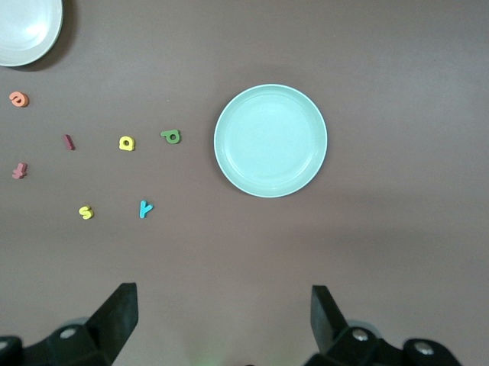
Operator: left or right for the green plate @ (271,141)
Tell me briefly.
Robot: Right, judging by the image.
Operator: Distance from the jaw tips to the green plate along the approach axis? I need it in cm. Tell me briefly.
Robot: The green plate: 38.9 centimetres.
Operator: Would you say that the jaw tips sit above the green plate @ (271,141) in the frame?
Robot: No.
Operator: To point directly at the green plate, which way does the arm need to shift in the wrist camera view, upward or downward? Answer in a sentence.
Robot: Shift up, then it points at the green plate.
